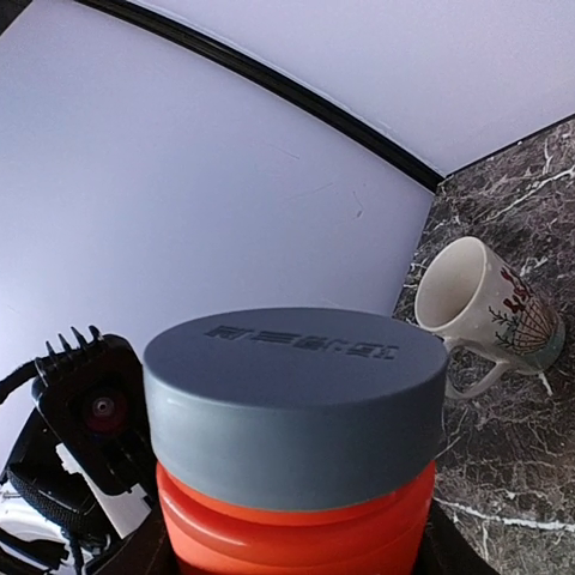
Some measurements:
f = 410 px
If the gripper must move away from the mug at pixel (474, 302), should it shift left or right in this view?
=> left
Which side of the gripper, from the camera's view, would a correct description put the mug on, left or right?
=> right
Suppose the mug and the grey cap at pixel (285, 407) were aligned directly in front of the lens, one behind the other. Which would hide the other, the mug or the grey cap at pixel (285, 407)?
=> the grey cap
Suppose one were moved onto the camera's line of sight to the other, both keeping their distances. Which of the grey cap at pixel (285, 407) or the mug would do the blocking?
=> the grey cap
